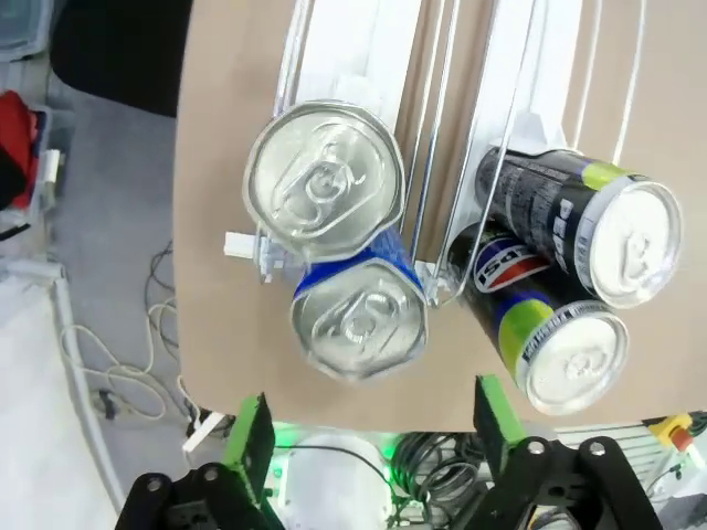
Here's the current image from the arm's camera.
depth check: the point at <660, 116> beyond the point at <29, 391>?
no
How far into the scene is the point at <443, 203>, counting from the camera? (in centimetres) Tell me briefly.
It's 26.9 centimetres away.
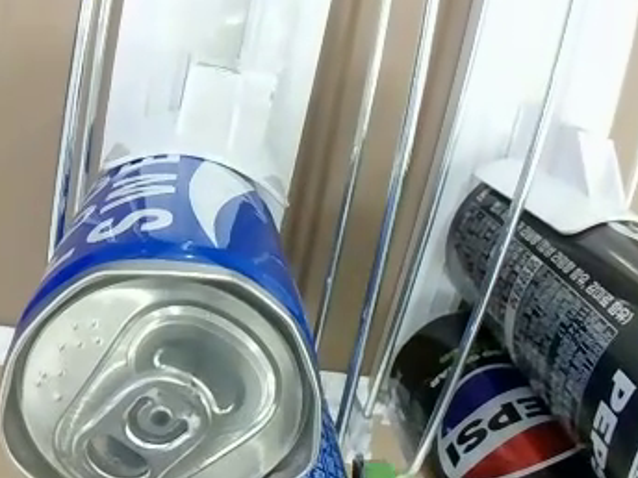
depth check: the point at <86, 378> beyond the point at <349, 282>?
no
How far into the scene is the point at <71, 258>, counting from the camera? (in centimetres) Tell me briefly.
It's 9.9 centimetres away.
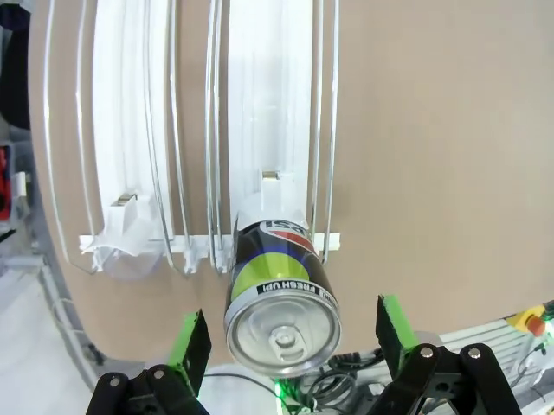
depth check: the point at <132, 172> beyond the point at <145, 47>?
yes
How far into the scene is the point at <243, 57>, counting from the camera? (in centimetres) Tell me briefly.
It's 22.3 centimetres away.
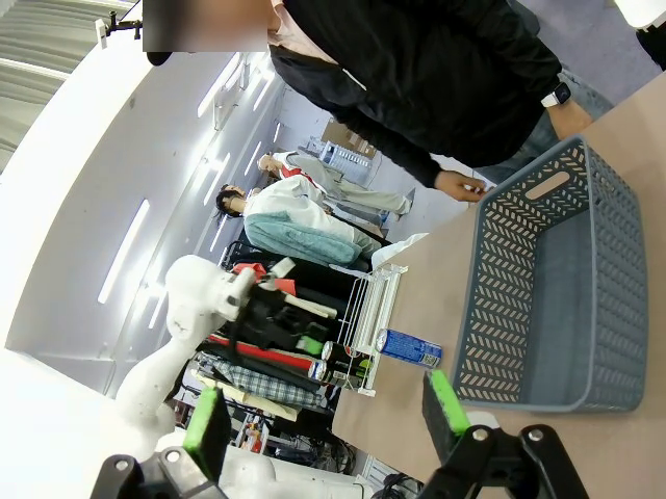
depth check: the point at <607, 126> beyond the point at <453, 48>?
no
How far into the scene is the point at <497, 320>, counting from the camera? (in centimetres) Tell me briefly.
It's 47.9 centimetres away.
